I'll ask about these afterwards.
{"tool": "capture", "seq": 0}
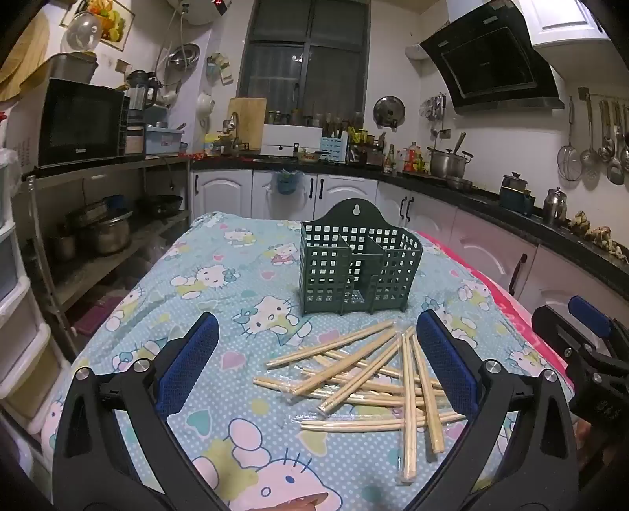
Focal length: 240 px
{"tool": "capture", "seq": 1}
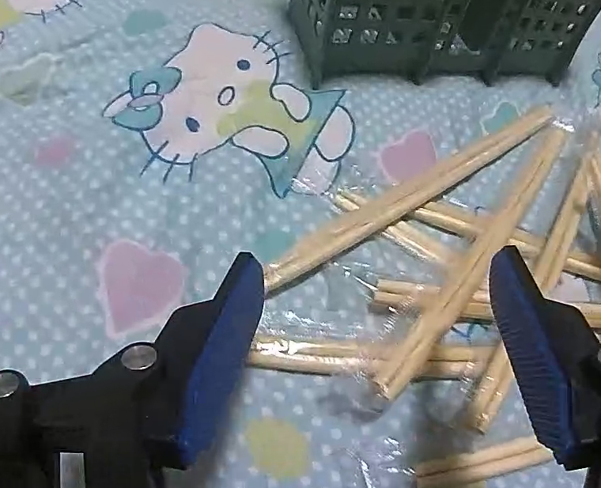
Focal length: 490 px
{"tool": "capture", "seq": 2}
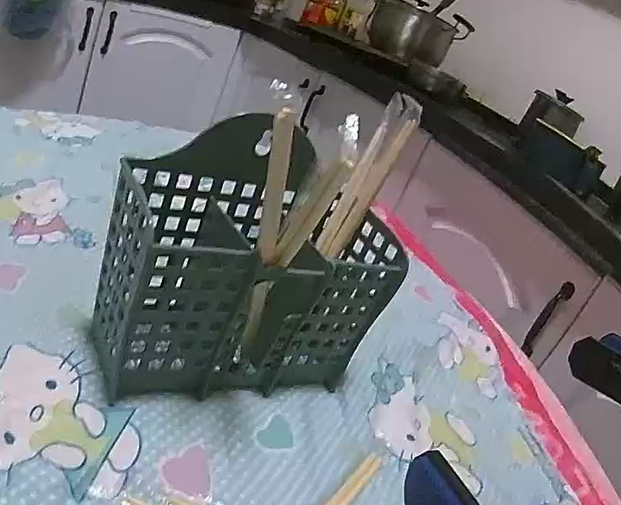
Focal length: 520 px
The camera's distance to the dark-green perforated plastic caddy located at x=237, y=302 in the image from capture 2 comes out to 284 millimeters.
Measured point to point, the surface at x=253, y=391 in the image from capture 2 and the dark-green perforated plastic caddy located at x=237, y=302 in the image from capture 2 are 84 millimeters apart.
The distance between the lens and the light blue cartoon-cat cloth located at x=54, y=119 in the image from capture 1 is 185 millimeters.
